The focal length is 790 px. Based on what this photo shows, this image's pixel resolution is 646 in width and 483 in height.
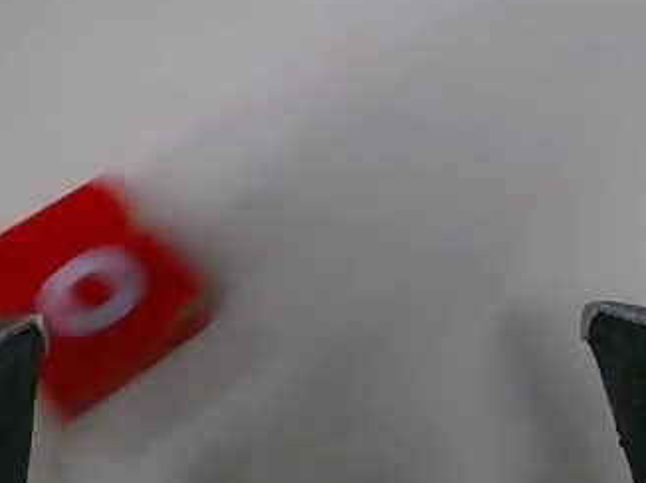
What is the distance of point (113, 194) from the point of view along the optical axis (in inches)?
5.34

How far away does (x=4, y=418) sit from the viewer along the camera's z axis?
0.265 ft

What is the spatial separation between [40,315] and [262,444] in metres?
0.041

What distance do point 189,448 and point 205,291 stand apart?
0.088ft

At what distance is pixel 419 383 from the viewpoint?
0.419 ft

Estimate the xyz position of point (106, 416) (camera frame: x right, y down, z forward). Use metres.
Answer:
(-0.034, 0.028, 0.119)

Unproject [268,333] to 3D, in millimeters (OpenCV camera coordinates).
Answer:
(-9, 16, 130)

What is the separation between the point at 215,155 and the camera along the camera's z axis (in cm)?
14.8

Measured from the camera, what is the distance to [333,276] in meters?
0.138

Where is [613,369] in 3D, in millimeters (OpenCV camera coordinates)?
(36, 16, 100)

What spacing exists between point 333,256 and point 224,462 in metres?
0.042

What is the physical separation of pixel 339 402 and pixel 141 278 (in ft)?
0.126

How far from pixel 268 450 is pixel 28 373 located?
43mm

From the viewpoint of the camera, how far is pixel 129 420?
0.119m

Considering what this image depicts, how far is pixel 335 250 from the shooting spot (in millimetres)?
141

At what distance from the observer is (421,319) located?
134 mm

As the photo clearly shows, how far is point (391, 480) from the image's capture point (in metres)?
0.119
